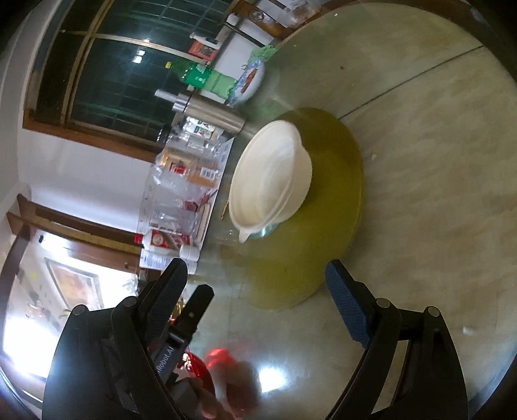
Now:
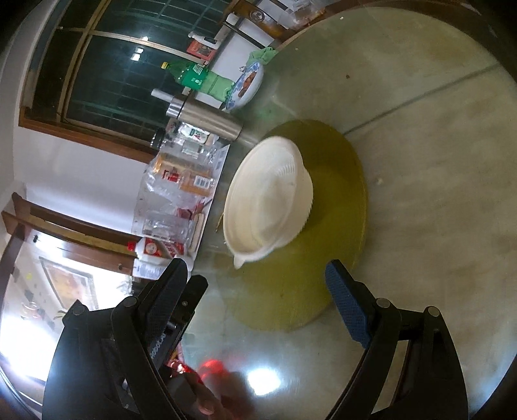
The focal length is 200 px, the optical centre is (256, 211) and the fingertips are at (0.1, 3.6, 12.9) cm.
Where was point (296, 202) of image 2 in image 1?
[295, 179]
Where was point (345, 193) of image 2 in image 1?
[342, 171]
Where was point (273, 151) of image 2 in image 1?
[274, 135]
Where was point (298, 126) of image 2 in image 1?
[297, 115]
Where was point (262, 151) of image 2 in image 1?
[264, 135]
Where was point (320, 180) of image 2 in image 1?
[319, 162]
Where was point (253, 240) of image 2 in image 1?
[257, 217]
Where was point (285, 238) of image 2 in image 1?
[287, 211]
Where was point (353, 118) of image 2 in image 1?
[348, 103]
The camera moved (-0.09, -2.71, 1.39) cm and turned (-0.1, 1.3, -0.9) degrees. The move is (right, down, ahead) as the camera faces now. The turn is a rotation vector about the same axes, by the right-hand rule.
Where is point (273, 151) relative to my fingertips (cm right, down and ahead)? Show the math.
In image 1: (274, 135)
Lens distortion: too large to triangulate
Depth by eye ≈ 24.1 cm
Right of the camera ≈ 2.1 cm
Down from the camera ≈ -7.4 cm
Offset = (right, down, depth) − fingertips = (2.1, -7.4, 24.1) − (0.1, 3.6, 12.9) = (2.0, -11.0, 11.2) cm
Between the fingers? no
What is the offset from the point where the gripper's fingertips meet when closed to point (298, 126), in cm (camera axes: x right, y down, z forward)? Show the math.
In image 1: (297, 115)
Lens distortion: too large to triangulate
Depth by eye ≈ 28.1 cm
Right of the camera ≈ 6.4 cm
Down from the camera ≈ -12.9 cm
Offset = (right, down, depth) − fingertips = (6.4, -12.9, 28.1) − (0.1, 3.6, 12.9) = (6.3, -16.5, 15.2) cm
Between the fingers? no
